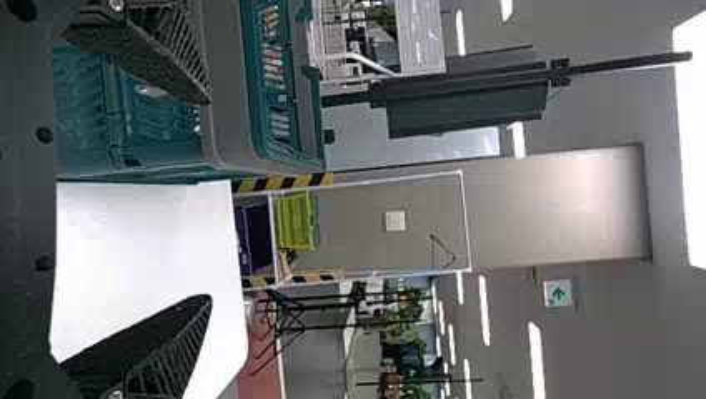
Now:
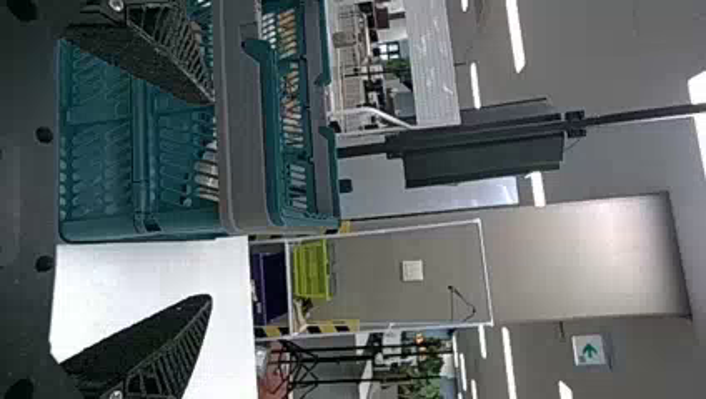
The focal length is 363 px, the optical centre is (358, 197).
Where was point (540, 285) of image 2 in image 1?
[517, 233]
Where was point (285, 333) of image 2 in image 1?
[271, 283]
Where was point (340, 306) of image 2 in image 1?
[324, 256]
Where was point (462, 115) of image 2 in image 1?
[447, 62]
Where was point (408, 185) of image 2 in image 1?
[392, 135]
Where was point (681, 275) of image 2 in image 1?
[647, 221]
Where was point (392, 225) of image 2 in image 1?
[375, 176]
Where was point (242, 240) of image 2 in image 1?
[225, 186]
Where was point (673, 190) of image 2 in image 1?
[647, 142]
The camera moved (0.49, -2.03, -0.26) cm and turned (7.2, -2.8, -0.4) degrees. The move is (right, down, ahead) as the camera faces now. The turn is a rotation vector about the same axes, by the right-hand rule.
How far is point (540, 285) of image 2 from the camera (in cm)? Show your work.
In image 1: (517, 233)
Lens distortion: small
With the camera's turn undone = (517, 233) rotated by (-7.2, 2.8, 0.4) degrees = (542, 283)
Disparity in x = 542 - 540 = 2 px, too small to triangulate
Depth by eye ≈ 218.5 cm
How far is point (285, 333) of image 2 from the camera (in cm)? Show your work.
In image 1: (271, 283)
Lens distortion: small
With the camera's turn undone = (271, 283) rotated by (-7.2, 2.8, 0.4) degrees = (286, 331)
Disparity in y = 331 - 333 = -2 px, too small to triangulate
Depth by eye ≈ 225.1 cm
